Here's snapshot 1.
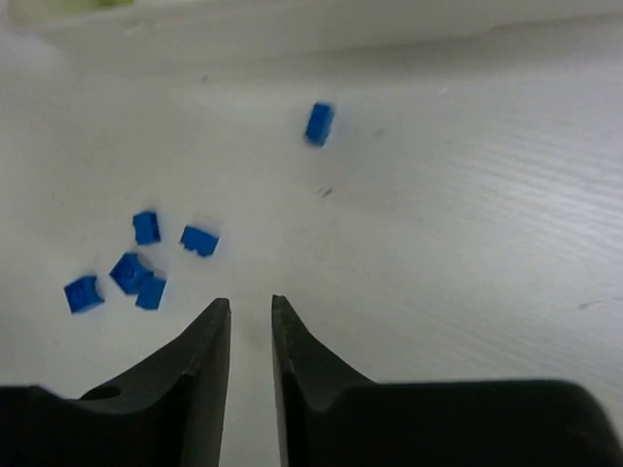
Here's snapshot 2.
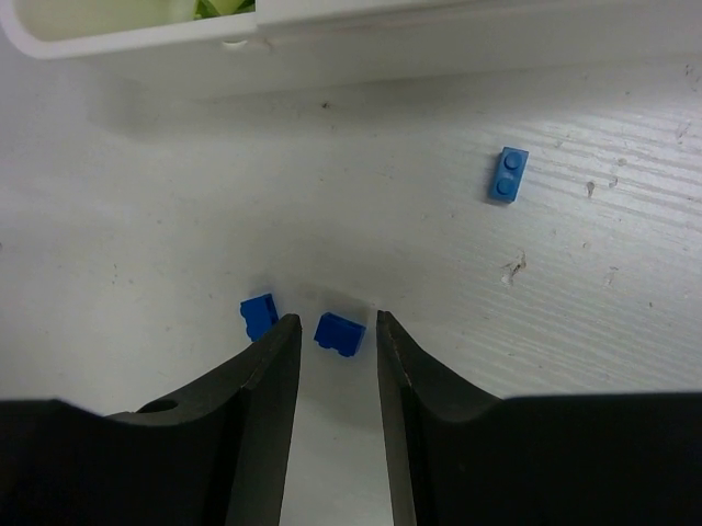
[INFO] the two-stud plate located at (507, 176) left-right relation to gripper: Right.
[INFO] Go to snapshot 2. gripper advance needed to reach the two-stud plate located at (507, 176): 3 cm.
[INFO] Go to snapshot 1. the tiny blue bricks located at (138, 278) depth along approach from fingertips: 5 cm.
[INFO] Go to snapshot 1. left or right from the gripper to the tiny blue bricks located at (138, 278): Left.
